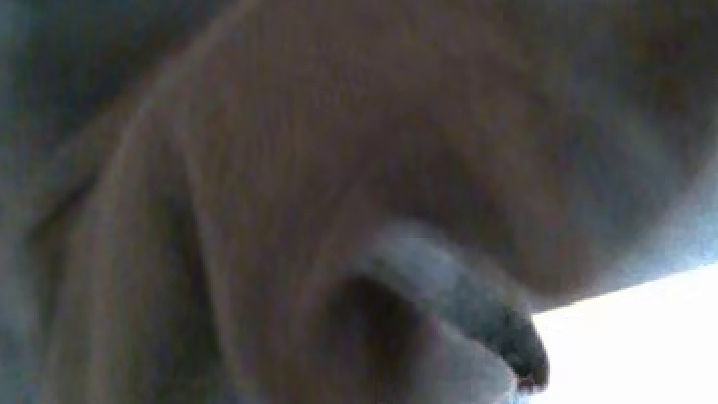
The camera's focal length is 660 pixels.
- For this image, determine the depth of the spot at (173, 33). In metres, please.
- The camera is 0.100 m from the spot at (173, 33).
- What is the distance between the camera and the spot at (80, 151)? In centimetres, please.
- About 10.9 cm.
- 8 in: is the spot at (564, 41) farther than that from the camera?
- Nope
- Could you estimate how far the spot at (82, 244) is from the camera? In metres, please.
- 0.113 m or so.
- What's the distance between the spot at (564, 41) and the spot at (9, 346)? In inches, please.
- It comes to 4.3 in.
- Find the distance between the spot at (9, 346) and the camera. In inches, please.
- About 4.7 in.
